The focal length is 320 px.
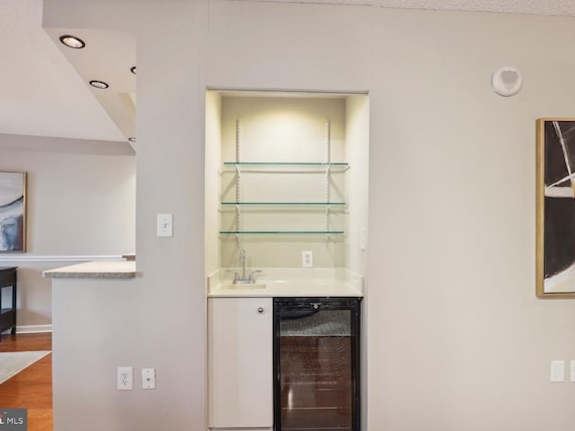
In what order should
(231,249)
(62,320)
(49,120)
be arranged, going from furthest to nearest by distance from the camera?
(49,120)
(231,249)
(62,320)

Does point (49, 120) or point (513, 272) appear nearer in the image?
point (513, 272)

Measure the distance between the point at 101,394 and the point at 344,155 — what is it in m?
2.05

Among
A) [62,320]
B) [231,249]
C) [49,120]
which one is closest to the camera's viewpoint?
[62,320]

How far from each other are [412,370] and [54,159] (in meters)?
4.48

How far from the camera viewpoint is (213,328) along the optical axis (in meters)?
1.75

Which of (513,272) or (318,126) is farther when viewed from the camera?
(318,126)

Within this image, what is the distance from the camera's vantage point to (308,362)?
1.80m

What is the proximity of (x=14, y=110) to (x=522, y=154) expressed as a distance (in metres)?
4.30

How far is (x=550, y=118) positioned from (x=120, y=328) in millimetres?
2599

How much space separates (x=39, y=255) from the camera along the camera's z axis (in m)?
3.87

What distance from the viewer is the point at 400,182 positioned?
1760 mm

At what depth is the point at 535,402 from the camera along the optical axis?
178 centimetres

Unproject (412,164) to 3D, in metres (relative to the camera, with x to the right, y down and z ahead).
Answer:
(0.69, -0.28, 1.76)

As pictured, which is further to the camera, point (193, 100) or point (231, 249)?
point (231, 249)

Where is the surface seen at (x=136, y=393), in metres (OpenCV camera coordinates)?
(-0.81, 0.95, 1.67)

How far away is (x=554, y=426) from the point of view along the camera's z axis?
179 centimetres

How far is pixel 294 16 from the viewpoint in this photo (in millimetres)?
1719

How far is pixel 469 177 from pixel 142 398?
2.15 m

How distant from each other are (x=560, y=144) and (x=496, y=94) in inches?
17.4

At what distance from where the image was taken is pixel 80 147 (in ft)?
12.9

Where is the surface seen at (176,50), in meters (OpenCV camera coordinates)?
(-0.60, -0.88, 1.68)

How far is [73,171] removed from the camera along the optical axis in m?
3.95
